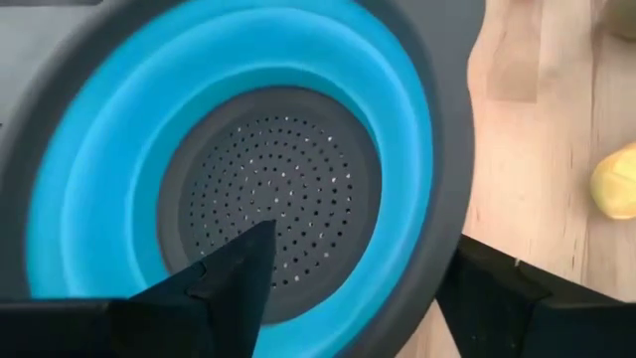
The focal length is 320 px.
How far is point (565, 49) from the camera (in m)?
0.321
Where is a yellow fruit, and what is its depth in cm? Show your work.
Pixel: (612, 183)
Endpoints: (613, 154), (613, 217)
Span in the image = 217 - 154 = 63 px
Actual span: about 5.1 cm
Depth = focal length * actual span / span in the image = 320 * 5.1 / 63 = 25.9 cm
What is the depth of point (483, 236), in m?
0.292
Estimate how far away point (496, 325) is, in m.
0.068
